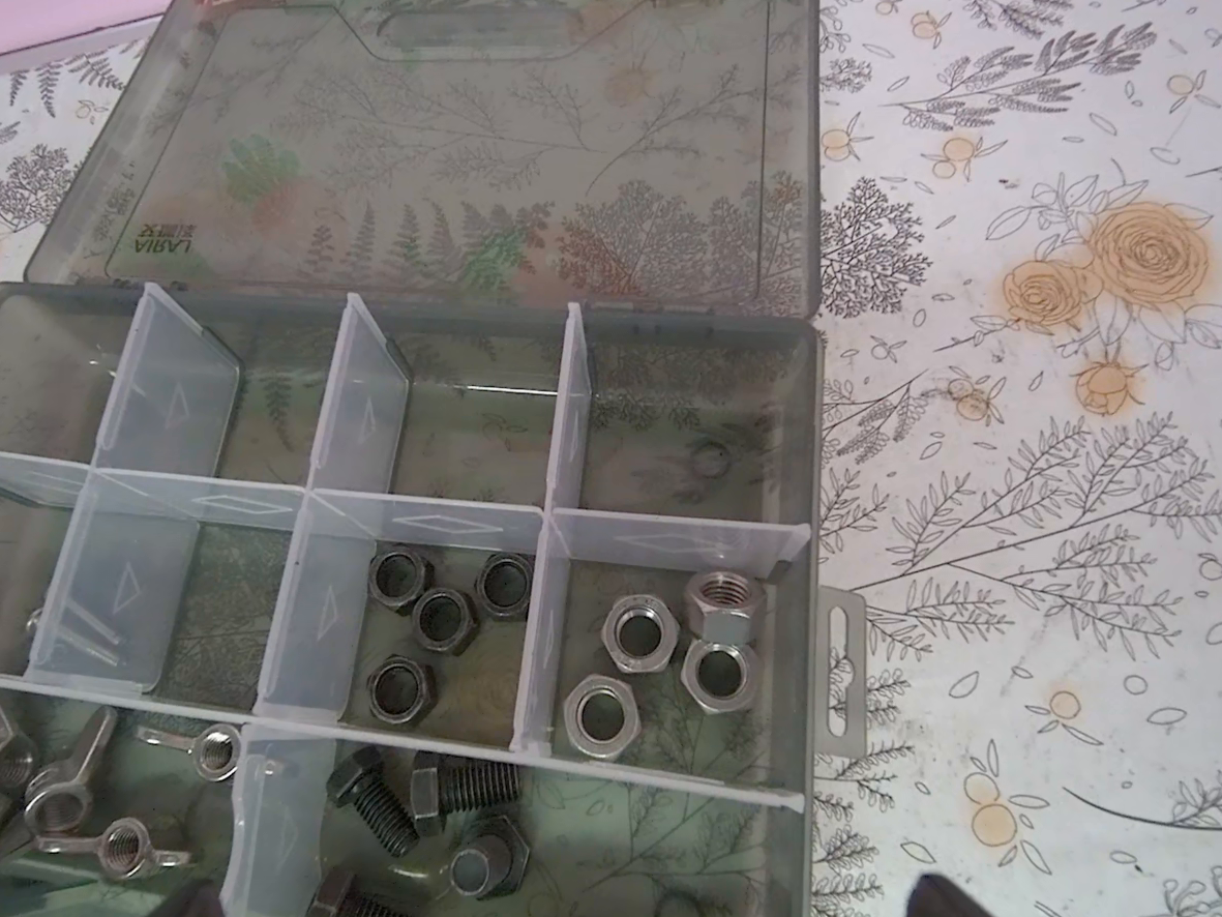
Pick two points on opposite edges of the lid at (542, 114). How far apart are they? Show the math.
Real span: about 30.7 cm
Edges: (122, 98), (815, 125)
Span in pixels = sqrt((815 - 122)^2 + (125 - 98)^2) = 694 px
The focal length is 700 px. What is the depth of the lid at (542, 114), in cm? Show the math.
Distance = focal length * real span / span in pixels = 700 * 30.7 / 694 = 31.0 cm
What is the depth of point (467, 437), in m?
0.270
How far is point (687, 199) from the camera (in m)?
0.290
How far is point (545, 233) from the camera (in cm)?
29.4
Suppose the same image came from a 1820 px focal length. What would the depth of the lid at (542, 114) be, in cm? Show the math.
Distance = focal length * real span / span in pixels = 1820 * 30.7 / 694 = 80.5 cm
